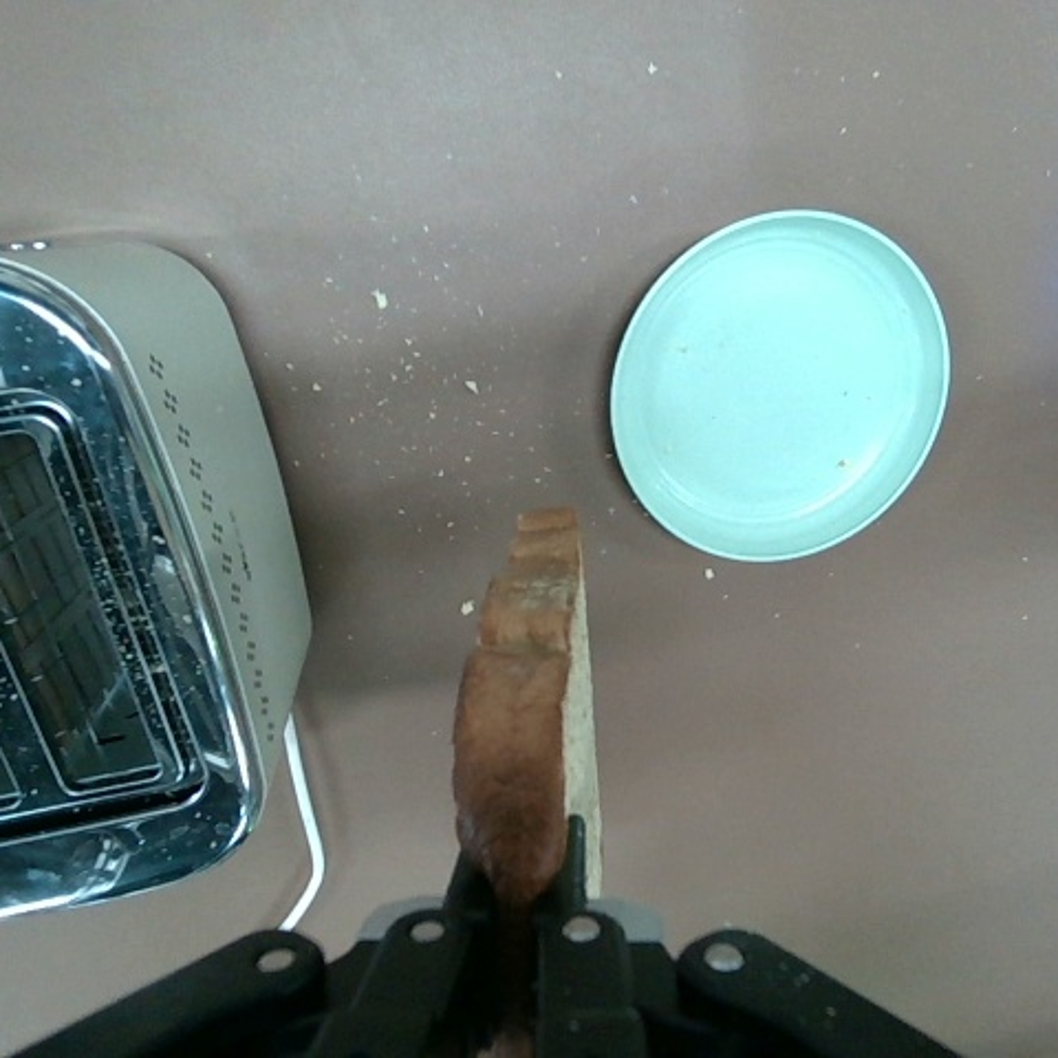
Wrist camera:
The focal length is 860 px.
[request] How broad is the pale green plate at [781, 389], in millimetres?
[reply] 198
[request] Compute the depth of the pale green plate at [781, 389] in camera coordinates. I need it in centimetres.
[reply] 49.5
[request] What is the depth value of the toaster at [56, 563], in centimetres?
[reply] 33.7
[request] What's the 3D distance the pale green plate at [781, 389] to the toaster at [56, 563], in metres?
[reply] 0.374
